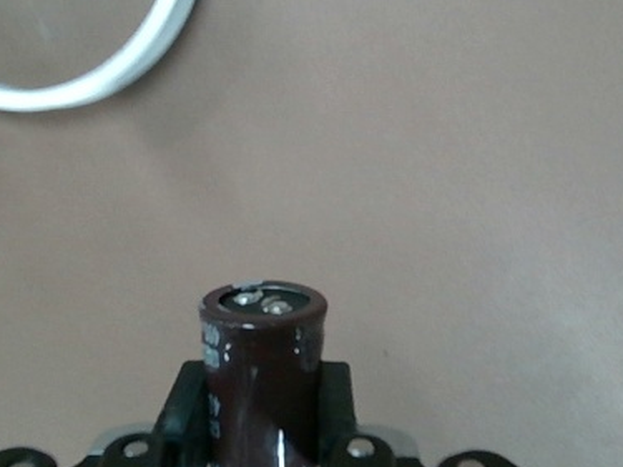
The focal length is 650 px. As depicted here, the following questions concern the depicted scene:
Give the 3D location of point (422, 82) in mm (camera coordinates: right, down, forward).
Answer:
(51, -70, 294)

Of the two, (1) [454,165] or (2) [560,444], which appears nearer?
(1) [454,165]

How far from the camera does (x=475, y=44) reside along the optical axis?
0.288 meters

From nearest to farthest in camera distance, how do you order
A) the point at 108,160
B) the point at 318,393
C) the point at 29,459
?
the point at 29,459, the point at 318,393, the point at 108,160

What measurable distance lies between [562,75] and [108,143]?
8.52 inches

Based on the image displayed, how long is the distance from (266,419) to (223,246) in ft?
0.591

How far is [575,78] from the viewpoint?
0.288m

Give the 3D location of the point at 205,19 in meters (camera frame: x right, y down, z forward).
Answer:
(-0.050, -0.101, 0.295)

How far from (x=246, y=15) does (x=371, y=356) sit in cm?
17.5

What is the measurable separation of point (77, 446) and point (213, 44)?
222mm

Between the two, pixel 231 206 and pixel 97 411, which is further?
pixel 97 411

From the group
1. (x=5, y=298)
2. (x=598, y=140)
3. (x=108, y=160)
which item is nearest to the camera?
(x=598, y=140)

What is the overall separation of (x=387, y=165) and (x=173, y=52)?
0.377ft

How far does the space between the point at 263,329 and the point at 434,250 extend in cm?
18.5

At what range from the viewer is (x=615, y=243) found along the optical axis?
0.992 feet

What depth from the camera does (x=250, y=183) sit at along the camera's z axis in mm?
310

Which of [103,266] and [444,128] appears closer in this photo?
[444,128]

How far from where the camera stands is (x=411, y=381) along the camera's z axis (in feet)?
1.067

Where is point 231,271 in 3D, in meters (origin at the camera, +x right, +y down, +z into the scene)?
(-0.039, 0.018, 0.320)

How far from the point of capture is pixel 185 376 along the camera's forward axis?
15.5 cm

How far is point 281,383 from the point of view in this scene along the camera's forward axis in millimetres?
142

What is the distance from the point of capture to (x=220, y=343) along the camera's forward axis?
0.469ft

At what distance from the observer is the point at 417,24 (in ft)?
0.945
